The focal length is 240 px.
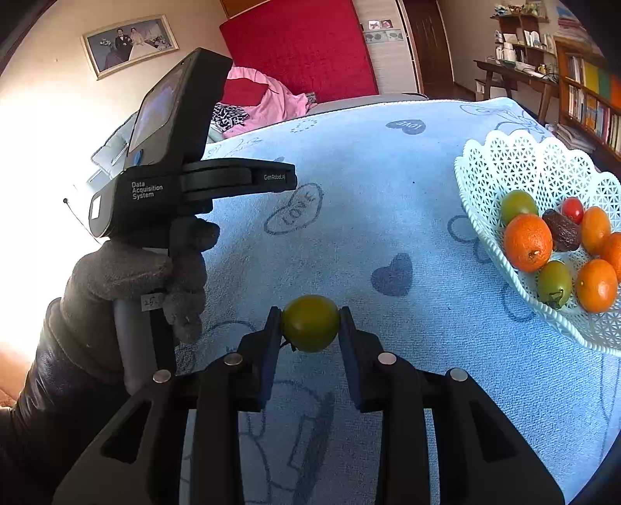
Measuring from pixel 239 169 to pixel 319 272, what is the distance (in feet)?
0.34

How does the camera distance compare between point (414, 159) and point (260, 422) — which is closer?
point (260, 422)

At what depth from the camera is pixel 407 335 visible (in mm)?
133

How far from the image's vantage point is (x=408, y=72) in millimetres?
2270

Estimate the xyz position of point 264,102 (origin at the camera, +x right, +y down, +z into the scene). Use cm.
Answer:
(-31.0, -110.5, 146.4)

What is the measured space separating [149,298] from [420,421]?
135 mm

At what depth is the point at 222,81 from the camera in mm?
108

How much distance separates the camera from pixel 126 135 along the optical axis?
3.978 ft

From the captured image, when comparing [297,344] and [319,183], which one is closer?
[297,344]

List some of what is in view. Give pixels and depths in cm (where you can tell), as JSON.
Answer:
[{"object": "dark date", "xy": [560, 229]}, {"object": "pale lattice fruit basket", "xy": [504, 155]}, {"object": "green tomato", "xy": [310, 322], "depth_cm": 10.8}, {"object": "red tomato", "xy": [573, 209]}]

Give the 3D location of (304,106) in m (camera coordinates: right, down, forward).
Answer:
(-0.027, -1.326, 1.839)

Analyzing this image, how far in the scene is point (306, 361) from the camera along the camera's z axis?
143 mm

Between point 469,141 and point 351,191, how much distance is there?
0.13m

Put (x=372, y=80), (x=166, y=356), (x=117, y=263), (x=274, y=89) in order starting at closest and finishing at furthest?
(x=117, y=263) → (x=166, y=356) → (x=274, y=89) → (x=372, y=80)

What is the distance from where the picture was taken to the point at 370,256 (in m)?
0.18

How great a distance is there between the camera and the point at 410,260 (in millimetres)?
166

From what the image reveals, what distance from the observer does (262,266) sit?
209 millimetres

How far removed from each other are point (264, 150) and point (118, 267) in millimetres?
349
